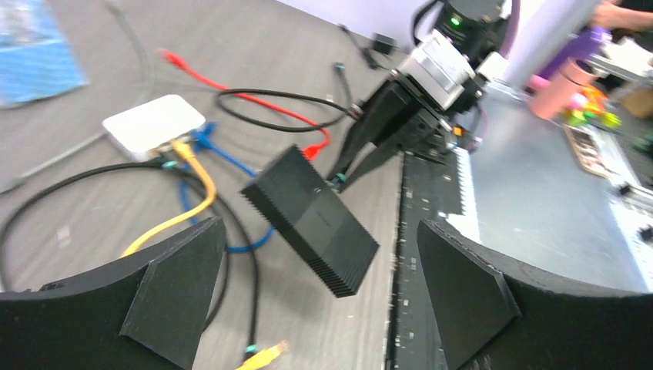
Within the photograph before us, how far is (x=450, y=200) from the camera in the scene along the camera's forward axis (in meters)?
0.55

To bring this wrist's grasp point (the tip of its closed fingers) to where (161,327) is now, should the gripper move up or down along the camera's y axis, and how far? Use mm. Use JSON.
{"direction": "down", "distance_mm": 22}

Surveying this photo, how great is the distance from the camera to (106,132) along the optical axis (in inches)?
17.03

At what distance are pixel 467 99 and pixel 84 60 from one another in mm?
597

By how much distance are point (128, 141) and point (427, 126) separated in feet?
1.16

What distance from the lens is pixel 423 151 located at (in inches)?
23.23

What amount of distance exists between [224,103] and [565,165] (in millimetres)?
712

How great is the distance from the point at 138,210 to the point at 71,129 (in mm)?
152

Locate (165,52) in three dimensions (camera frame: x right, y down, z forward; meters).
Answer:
(-0.270, -0.225, 0.556)

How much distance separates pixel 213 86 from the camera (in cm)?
54.1

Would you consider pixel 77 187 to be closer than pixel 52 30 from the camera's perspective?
Yes

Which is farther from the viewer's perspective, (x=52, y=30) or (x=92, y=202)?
(x=52, y=30)

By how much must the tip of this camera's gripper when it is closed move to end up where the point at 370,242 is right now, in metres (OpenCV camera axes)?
(0.047, 0.038, 0.183)

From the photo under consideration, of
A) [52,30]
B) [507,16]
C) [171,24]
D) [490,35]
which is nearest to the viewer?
[490,35]

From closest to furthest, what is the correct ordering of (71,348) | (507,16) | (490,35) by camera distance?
(71,348)
(490,35)
(507,16)

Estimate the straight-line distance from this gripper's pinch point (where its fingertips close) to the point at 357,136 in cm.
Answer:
20.3

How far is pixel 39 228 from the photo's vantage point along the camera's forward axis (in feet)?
1.13

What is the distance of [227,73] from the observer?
57.0 cm

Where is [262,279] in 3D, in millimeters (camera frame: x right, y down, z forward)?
(-74, 109, 384)

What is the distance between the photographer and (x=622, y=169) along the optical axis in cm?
76.2

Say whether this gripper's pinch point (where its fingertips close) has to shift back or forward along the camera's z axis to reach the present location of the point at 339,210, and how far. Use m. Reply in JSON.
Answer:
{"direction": "forward", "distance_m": 0.168}

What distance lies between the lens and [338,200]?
319 mm

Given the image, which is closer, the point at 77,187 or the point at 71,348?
the point at 71,348

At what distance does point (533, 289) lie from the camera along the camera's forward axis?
2.76 inches

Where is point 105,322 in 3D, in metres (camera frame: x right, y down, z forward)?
(-0.047, 0.029, 0.070)

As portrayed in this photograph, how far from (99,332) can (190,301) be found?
1.81 inches

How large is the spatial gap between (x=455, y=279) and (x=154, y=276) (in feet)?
0.30
